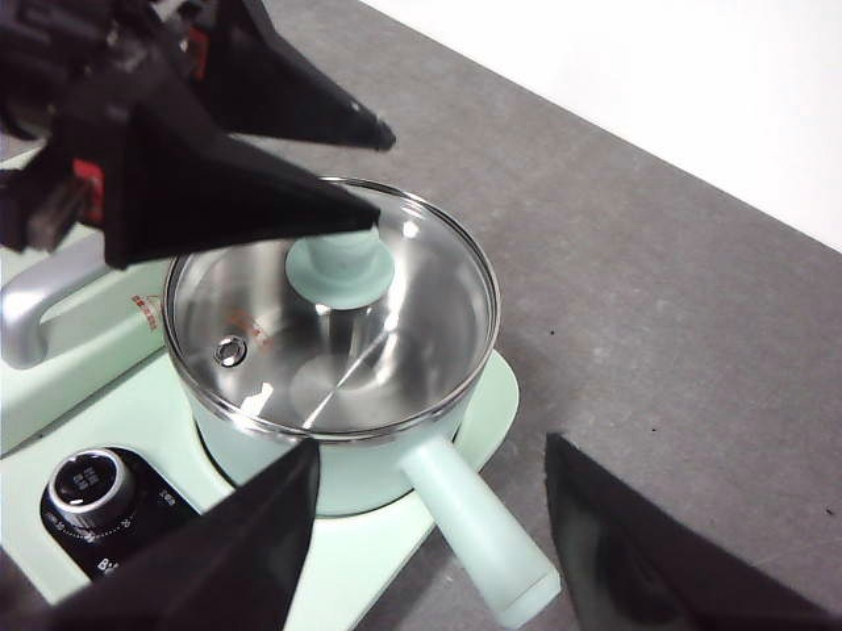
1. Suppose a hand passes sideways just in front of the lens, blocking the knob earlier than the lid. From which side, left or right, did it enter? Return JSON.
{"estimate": "left"}
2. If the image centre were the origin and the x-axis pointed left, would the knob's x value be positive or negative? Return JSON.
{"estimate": "positive"}
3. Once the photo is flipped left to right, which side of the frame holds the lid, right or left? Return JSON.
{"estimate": "right"}
